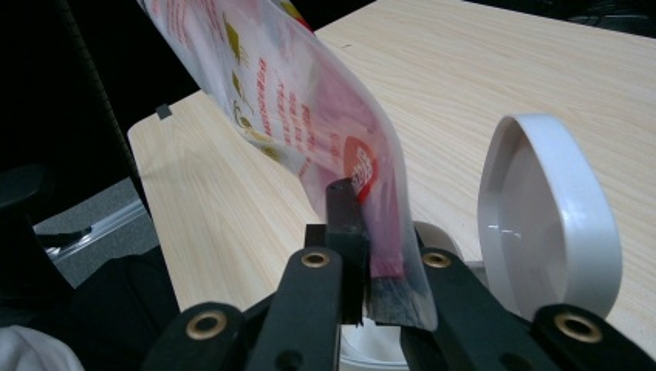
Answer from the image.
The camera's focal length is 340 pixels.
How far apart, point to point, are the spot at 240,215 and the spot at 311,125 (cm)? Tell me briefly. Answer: As the crow flies, the spot at 240,215 to the spot at 311,125 is 24.8 cm.
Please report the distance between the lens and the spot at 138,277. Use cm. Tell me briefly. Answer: The z-distance from the camera to the spot at 138,277 is 42.2 cm.
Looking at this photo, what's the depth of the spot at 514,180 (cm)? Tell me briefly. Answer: Along the camera's viewing axis, the spot at 514,180 is 13.8 cm out.
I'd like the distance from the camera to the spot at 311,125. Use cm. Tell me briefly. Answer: The z-distance from the camera to the spot at 311,125 is 13.1 cm.
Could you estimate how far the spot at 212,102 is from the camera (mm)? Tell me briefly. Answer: The depth of the spot at 212,102 is 535 mm.
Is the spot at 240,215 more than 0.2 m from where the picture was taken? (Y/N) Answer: Y
